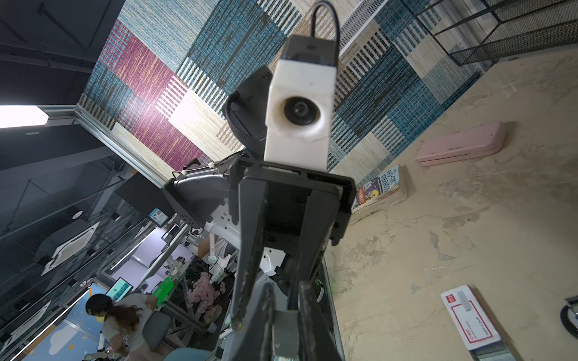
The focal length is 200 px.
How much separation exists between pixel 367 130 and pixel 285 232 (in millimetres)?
647

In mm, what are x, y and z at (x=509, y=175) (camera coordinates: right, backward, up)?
(389, -352, 4)

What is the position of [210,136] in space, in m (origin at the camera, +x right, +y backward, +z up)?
(-0.275, -0.739, 0.143)

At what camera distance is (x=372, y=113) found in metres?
0.70

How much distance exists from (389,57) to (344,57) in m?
0.14

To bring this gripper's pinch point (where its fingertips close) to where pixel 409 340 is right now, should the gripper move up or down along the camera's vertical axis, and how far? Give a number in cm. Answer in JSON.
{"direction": "down", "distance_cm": 18.6}

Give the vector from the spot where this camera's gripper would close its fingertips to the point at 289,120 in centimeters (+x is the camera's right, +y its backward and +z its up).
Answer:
(0.3, -2.5, 8.2)

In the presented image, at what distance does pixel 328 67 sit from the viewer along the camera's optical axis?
0.317 feet

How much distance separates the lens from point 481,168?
1.324ft

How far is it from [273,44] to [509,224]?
0.69m

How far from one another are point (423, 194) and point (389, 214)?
9.1 cm

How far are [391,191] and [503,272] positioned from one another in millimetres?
254

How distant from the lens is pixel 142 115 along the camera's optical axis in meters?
0.72

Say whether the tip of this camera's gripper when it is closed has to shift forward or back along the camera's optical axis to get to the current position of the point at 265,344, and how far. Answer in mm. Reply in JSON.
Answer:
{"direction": "back", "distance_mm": 34}

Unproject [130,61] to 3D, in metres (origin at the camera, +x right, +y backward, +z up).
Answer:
(-0.512, -0.669, 0.360)

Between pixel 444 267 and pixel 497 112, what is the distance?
0.37m

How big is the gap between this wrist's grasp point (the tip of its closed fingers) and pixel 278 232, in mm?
76

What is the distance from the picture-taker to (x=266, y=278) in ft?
1.73

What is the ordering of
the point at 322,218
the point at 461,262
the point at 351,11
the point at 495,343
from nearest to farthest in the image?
the point at 322,218 < the point at 495,343 < the point at 461,262 < the point at 351,11

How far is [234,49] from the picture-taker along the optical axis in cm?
65.1

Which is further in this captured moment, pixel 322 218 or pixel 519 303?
pixel 519 303

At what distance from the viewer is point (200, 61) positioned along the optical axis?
0.66m

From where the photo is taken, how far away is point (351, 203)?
16.3 cm

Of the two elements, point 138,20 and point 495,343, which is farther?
point 138,20

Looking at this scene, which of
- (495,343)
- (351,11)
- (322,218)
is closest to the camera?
(322,218)

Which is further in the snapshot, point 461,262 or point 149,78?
point 149,78

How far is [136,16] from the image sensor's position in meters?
0.63
